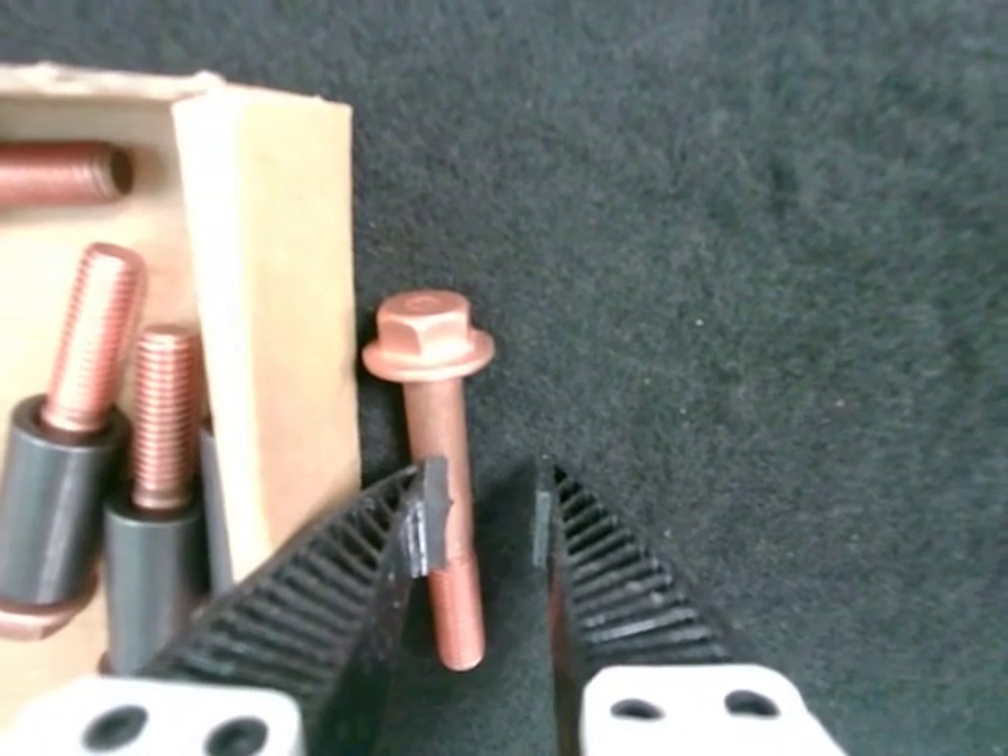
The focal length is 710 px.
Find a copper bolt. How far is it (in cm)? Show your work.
Location: (40, 172)
Opposite edges: (66, 142), (66, 203)
Apparent size = 203 - 142 = 61 px
Physical size ≈ 1.0 cm
Distance from the camera = focal length * physical size / apparent size = 710 * 1.0 / 61 = 11.6 cm
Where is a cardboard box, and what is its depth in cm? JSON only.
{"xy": [237, 211], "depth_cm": 9.7}
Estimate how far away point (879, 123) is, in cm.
13.2
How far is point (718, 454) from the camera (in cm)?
15.4
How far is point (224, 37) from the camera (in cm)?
12.8
